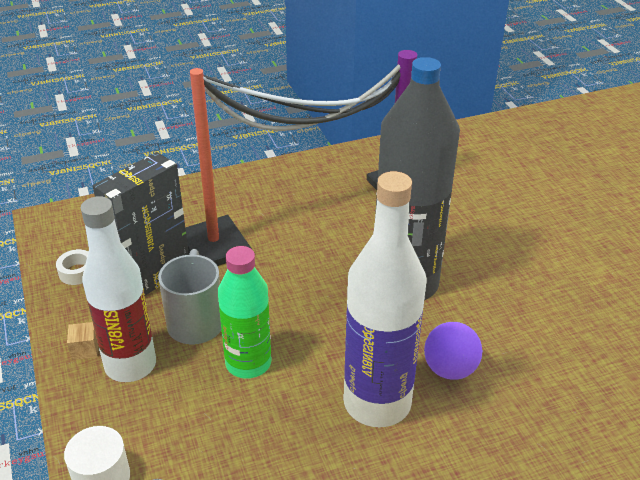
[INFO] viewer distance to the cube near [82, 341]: 94 cm
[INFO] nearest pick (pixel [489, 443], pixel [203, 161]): pixel [489, 443]
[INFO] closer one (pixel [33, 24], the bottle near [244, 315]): the bottle near [244, 315]
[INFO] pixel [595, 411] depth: 90 cm
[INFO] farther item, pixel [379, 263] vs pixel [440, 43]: pixel [440, 43]
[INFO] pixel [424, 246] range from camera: 97 cm
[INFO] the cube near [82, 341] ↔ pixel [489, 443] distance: 47 cm
